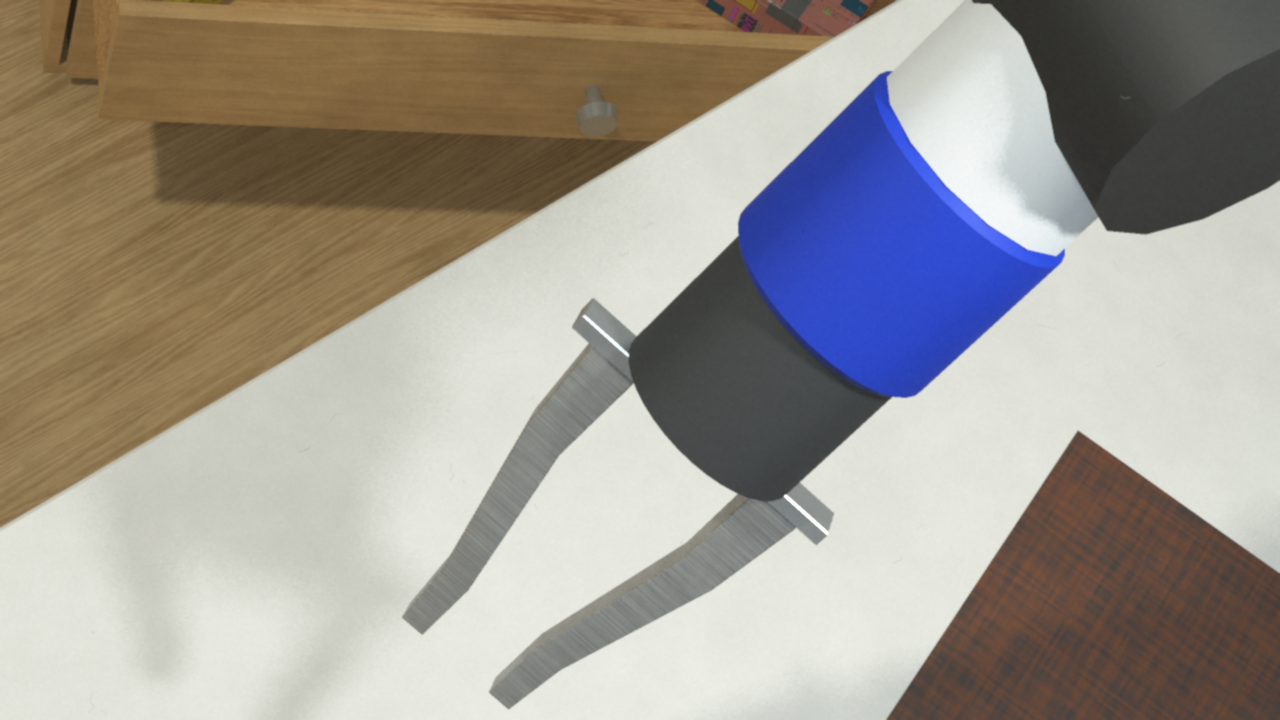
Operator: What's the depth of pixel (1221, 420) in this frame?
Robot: Approximately 1188 millimetres.
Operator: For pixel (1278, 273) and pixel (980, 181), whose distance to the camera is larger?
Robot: I'd go with pixel (1278, 273).
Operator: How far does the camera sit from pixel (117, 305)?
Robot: It's 1844 millimetres away.
